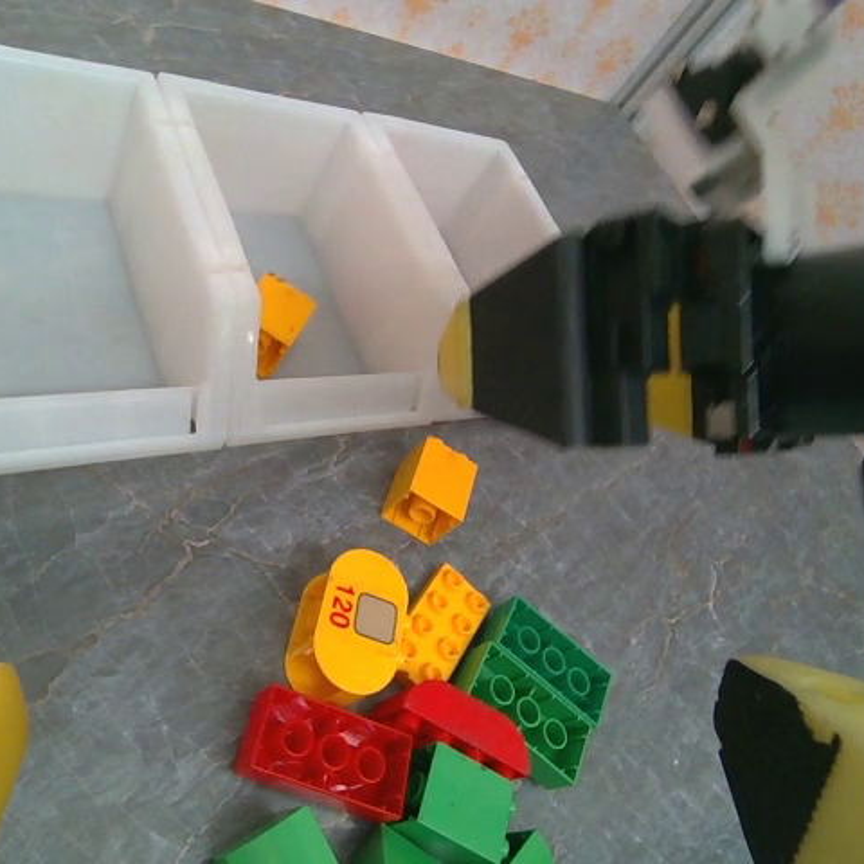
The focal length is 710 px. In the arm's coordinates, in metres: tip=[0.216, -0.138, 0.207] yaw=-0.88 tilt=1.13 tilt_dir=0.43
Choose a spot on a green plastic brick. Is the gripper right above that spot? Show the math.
Green plastic brick: at (555, 729)
Where the gripper would land: (89, 835)
Offset right in the picture ≈ 0.195 m
Offset up in the picture ≈ 0.050 m
Picture right, in the arm's axes = (cos(yaw), sin(yaw)) = (cos(-0.88), sin(-0.88)) = (0.637, -0.771)
Picture up, in the arm's axes = (-sin(yaw), cos(yaw)) = (0.771, 0.637)
Move = offset right × picture right + offset up × picture up = 0.195 × (0.637, -0.771) + 0.050 × (0.771, 0.637) = (0.163, -0.118) m
New position = tip + move = (0.216, -0.138) + (0.163, -0.118) = (0.379, -0.256) m
Distance to move = √(0.163² + (-0.118)²) = 0.201 m
Lined up (within 0.02 m)? 0.201 ≥ 0.02, so no
